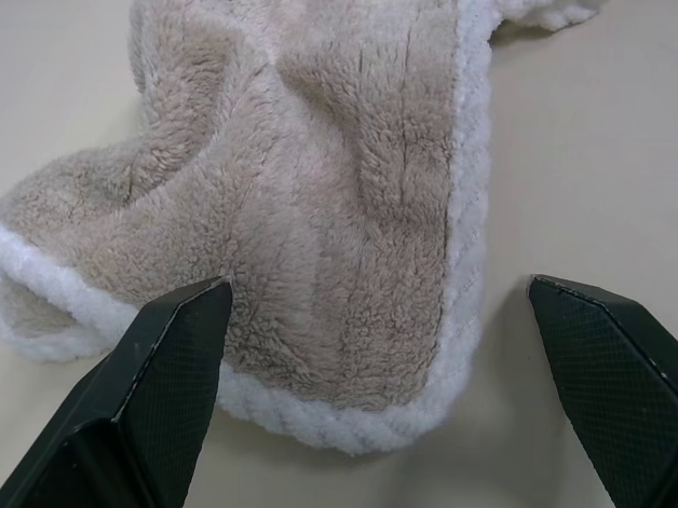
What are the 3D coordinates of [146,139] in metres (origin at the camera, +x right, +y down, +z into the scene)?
(-0.049, -0.029, 0.108)

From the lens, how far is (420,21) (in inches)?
3.69

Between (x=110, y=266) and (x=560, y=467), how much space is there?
4.22 inches

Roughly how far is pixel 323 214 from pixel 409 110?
1.14 inches

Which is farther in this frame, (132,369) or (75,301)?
(75,301)

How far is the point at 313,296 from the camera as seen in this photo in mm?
92

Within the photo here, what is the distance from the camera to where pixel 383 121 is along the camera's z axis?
0.304 ft

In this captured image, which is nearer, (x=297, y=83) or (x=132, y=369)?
(x=132, y=369)

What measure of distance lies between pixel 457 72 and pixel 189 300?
0.225ft

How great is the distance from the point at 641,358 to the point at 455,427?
0.125ft

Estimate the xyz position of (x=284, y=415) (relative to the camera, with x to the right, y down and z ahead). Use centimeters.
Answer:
(-1.1, 3.4, 8.8)

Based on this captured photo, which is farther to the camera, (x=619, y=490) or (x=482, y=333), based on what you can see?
(x=482, y=333)

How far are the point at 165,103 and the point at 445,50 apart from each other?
69 millimetres

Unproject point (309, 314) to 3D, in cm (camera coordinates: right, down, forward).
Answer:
(-0.6, 1.3, 9.1)

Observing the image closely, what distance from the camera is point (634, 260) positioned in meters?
0.10

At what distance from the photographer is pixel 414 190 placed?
0.09m

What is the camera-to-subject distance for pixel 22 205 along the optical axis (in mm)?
108

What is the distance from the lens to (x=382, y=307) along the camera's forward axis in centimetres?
9.0

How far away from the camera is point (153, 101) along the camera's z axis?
10.9 centimetres

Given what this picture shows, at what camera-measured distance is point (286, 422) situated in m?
0.09

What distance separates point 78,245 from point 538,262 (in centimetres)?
10.9
